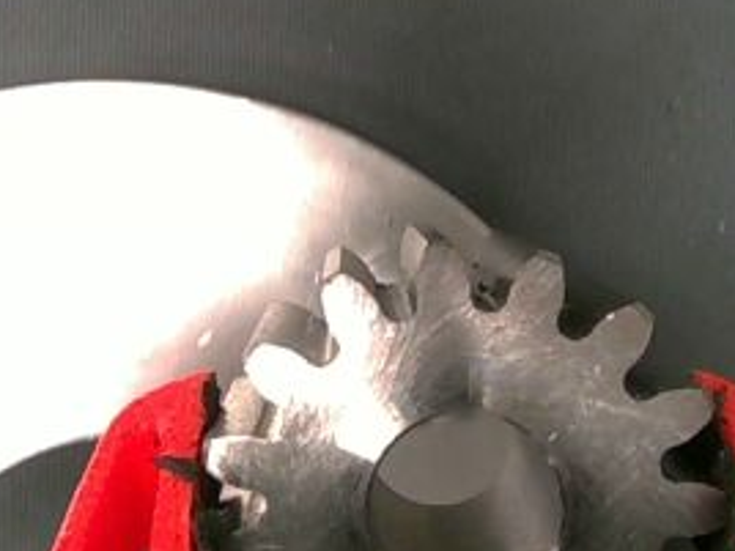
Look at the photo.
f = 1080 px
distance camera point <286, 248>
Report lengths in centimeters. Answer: About 13.5cm.
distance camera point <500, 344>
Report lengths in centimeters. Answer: About 8.4cm.
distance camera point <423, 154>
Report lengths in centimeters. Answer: About 14.4cm.
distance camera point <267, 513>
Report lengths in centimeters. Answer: About 8.5cm.
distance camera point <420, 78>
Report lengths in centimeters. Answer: About 14.2cm.
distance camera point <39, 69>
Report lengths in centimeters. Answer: About 13.5cm.
